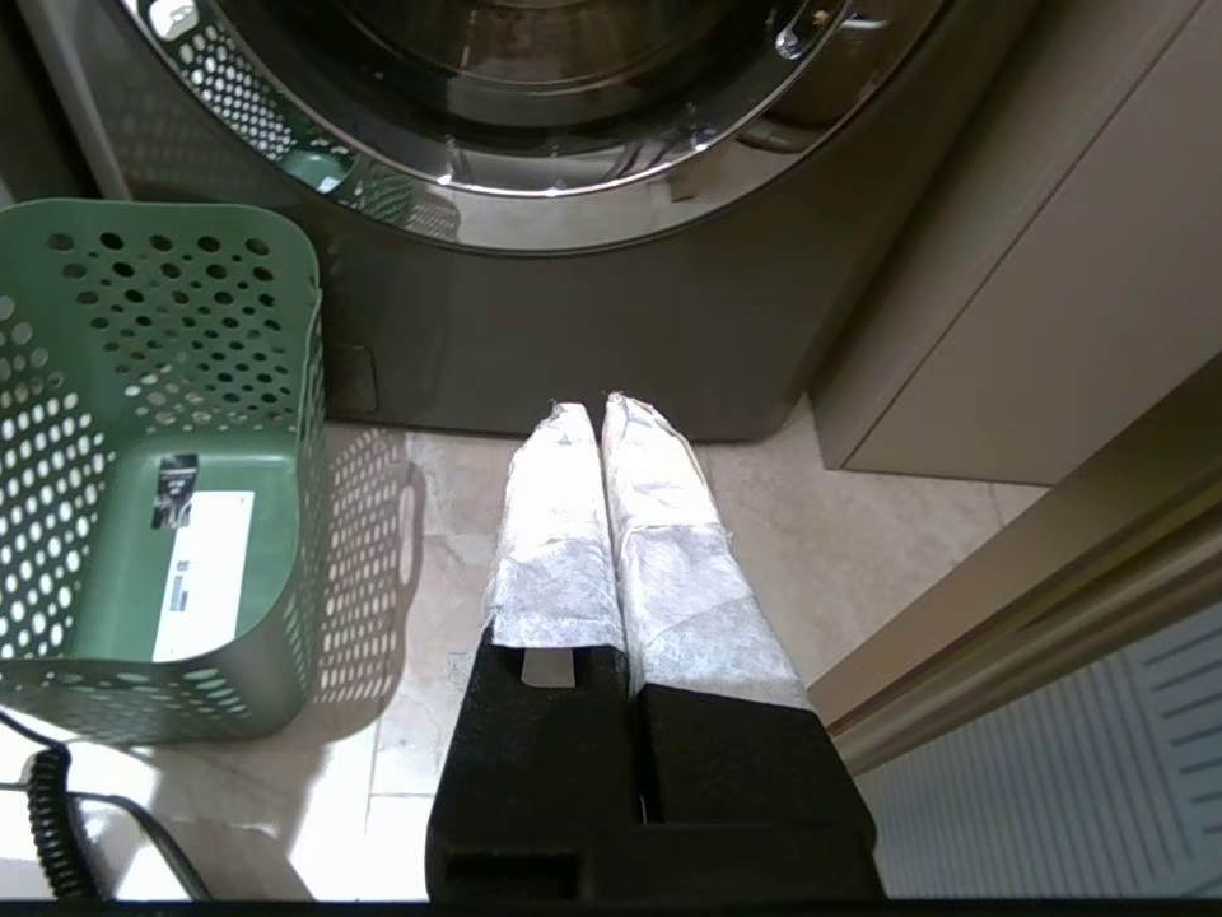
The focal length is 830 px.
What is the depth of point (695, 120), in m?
0.58
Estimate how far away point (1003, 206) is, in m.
0.63
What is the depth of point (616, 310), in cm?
74.1
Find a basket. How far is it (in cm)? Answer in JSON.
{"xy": [71, 552], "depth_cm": 75.5}
